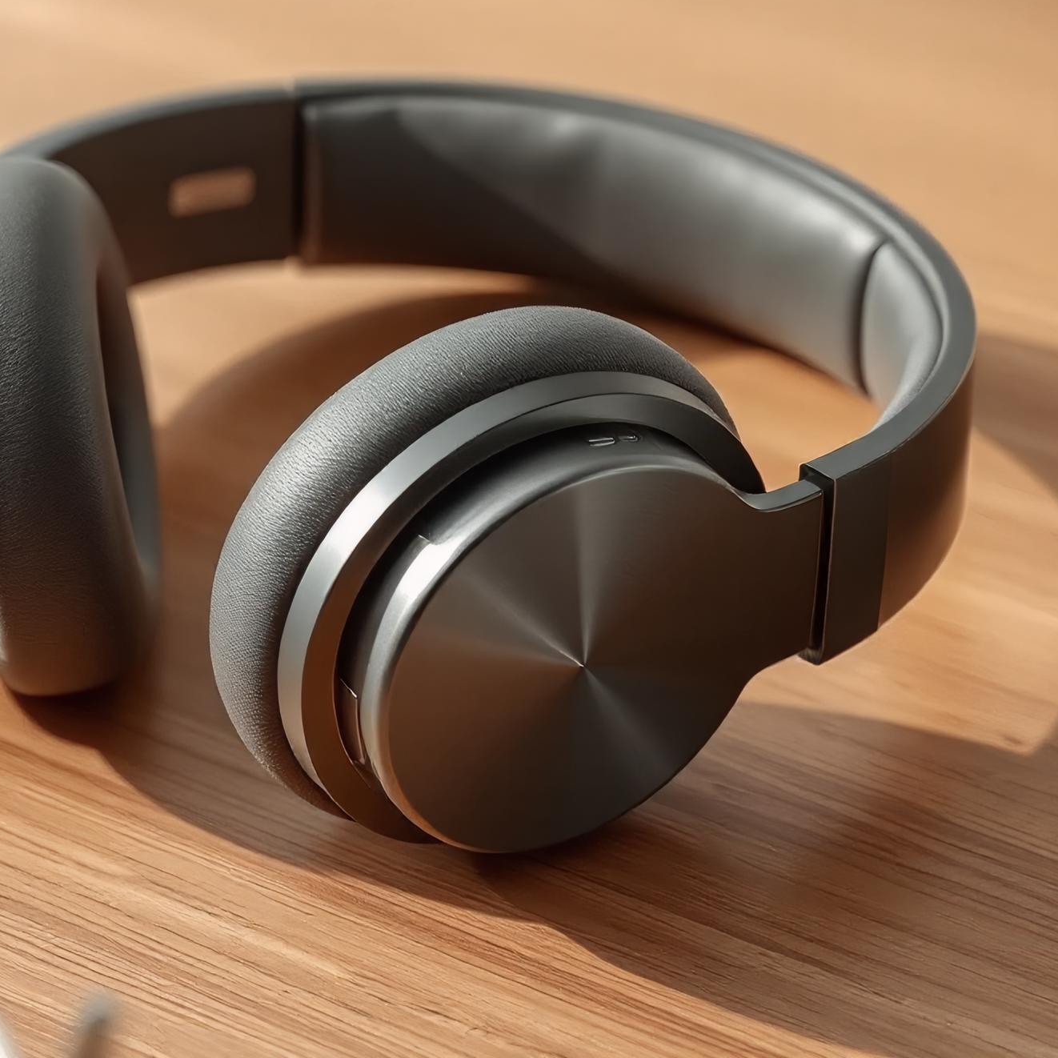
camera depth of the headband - 25 inches
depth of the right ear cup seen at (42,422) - 20 inches
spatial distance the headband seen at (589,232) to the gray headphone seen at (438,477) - 6 inches
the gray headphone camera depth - 19 inches
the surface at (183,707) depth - 22 inches
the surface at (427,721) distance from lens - 19 inches
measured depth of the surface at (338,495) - 19 inches
